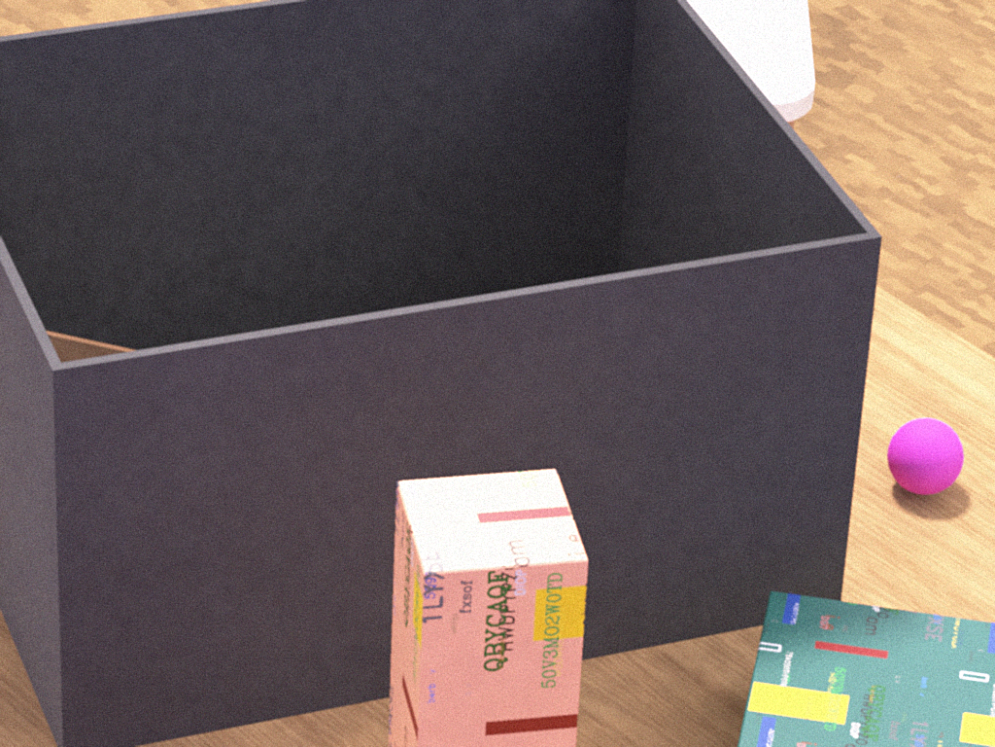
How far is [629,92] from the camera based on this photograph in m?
2.10

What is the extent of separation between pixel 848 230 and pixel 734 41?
1.48 metres

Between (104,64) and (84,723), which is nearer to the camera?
(84,723)

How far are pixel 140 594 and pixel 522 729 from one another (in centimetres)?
22.2

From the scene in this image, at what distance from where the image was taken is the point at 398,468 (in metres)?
1.80

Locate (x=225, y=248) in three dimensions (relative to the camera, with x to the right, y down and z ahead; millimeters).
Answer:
(-144, -66, 2062)

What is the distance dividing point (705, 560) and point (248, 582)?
23.6cm

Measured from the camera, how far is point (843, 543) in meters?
1.92

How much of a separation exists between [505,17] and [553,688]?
1.666ft

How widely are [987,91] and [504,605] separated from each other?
2.66 metres

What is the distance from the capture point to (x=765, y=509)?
1.89 m

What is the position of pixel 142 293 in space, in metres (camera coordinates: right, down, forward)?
(-0.188, -0.042, 2.059)

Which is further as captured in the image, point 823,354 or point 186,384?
point 823,354

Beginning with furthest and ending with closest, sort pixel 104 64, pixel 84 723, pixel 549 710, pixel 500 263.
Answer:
pixel 500 263
pixel 104 64
pixel 84 723
pixel 549 710

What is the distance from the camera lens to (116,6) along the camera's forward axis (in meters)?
4.28

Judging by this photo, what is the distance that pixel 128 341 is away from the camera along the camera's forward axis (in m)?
2.07

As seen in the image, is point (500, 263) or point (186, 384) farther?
point (500, 263)

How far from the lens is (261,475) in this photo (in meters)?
1.77

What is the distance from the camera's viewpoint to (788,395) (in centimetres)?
185.9

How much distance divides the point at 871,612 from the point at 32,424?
16.04 inches

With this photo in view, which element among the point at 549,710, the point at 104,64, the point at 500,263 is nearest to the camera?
the point at 549,710

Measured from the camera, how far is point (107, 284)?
2049 mm

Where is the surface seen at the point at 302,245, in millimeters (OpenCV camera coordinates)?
(-104, -68, 2079)
